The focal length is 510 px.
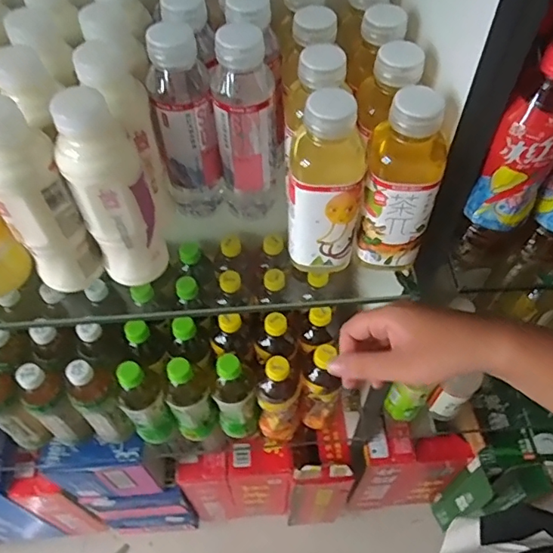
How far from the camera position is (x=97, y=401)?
726 mm

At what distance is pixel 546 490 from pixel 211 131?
1067 mm

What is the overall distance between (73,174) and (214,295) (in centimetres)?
43.6

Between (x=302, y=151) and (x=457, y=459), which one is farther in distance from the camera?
(x=457, y=459)

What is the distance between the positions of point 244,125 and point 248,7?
0.10 metres

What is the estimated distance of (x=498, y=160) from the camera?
433 millimetres

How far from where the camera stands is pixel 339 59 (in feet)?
1.41

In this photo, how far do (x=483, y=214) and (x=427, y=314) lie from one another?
11.7cm

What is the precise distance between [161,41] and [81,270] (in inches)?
8.76

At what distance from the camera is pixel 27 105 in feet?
1.39

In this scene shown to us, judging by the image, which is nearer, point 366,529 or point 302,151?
point 302,151

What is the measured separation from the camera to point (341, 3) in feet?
1.72

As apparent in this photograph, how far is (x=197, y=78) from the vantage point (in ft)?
1.50

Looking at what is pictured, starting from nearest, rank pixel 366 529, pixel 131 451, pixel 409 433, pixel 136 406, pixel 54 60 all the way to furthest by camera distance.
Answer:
pixel 54 60
pixel 136 406
pixel 131 451
pixel 409 433
pixel 366 529

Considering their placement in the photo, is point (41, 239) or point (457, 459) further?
point (457, 459)

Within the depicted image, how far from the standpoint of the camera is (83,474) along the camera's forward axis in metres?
0.92

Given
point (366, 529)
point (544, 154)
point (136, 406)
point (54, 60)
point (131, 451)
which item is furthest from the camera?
point (366, 529)

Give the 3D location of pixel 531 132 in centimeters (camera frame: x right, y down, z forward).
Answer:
(19.6, -11.0, 39.4)

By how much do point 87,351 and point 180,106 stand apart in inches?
17.48

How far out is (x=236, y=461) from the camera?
101.2cm

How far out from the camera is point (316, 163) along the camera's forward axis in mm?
423

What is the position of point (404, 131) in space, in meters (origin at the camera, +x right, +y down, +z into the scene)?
(0.099, -0.112, 0.398)

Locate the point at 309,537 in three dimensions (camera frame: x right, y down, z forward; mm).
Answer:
(92, 728, 1433)
